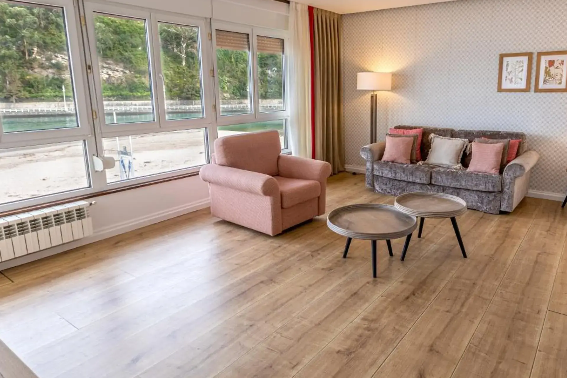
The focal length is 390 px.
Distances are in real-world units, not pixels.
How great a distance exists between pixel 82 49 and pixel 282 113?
249 cm

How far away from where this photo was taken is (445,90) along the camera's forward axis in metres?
4.83

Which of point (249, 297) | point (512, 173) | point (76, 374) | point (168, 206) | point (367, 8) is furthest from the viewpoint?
point (367, 8)

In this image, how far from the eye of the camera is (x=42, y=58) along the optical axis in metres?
3.43

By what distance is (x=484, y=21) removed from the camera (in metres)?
4.30

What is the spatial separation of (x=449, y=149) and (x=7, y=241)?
4.24 metres

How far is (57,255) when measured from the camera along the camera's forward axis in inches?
141

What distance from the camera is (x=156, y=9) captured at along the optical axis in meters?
3.96

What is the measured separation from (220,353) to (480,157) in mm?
3376

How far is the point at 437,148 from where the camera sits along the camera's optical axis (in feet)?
14.8

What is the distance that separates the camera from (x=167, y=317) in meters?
2.50

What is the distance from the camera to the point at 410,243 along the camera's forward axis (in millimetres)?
3280

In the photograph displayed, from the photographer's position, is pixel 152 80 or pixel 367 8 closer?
pixel 152 80

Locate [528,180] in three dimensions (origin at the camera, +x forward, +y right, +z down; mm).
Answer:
(4264, 2955, -95)

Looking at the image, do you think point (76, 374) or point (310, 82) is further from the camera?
point (310, 82)

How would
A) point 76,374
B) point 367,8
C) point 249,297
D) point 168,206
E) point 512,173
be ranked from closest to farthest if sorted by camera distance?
point 76,374
point 249,297
point 512,173
point 168,206
point 367,8

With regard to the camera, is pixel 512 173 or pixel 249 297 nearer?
pixel 249 297

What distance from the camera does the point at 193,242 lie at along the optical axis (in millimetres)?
3652

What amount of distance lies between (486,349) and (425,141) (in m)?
3.39

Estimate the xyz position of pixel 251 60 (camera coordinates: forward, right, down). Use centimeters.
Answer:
(492, -37, -164)

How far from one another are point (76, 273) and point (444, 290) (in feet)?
8.81

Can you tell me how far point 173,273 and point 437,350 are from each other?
1.95m

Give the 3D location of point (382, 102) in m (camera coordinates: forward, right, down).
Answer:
(5.54, 1.49, -1.29)
